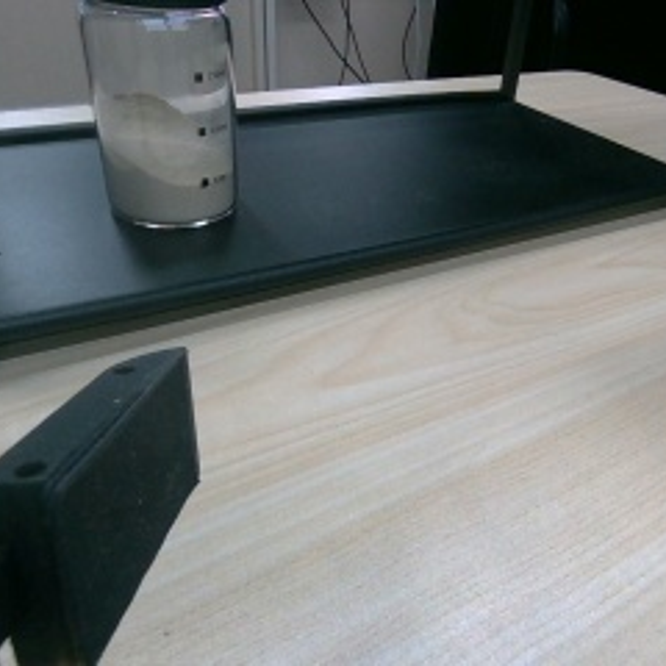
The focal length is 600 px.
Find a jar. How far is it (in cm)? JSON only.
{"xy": [156, 40], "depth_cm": 21.9}
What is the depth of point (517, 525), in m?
0.16
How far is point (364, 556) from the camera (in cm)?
15.1
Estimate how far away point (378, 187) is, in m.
0.32
